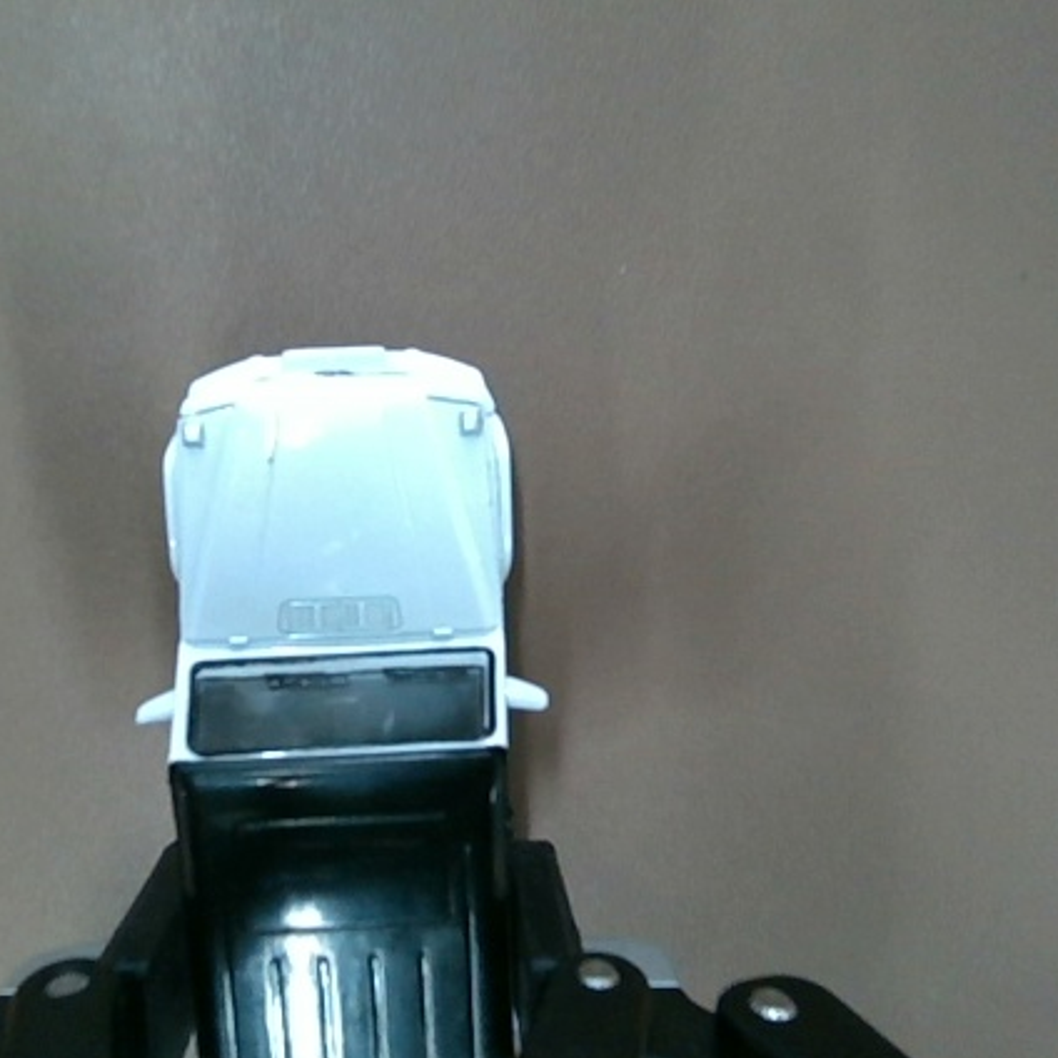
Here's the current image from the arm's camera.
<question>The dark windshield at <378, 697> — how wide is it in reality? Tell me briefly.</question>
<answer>I'd put it at 0.012 m.</answer>
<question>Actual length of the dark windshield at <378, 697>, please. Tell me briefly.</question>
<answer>Looks like 0.039 m.</answer>
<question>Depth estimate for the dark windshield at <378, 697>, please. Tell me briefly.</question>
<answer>The depth is 0.128 m.</answer>
